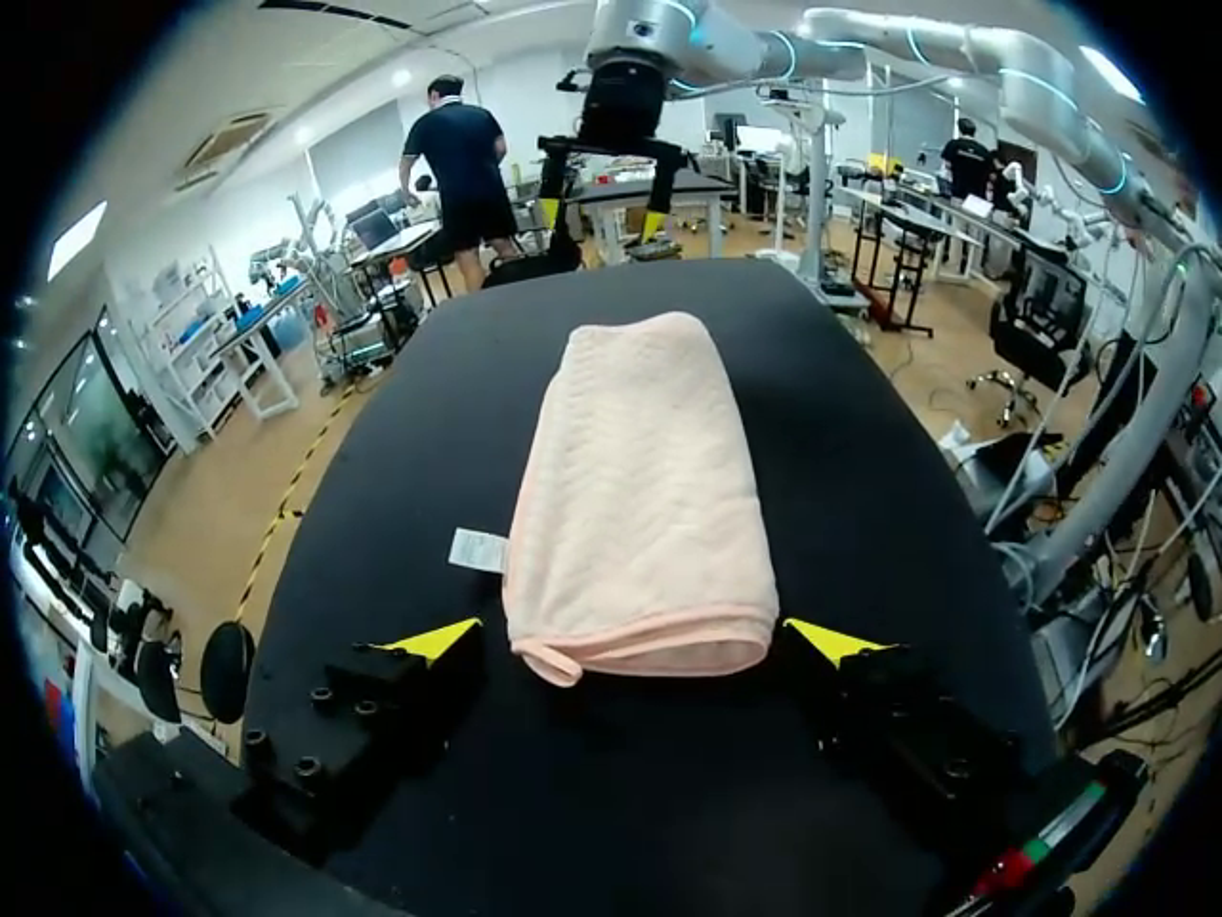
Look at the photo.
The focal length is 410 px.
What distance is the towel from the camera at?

8.7 in

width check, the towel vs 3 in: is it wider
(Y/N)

Y

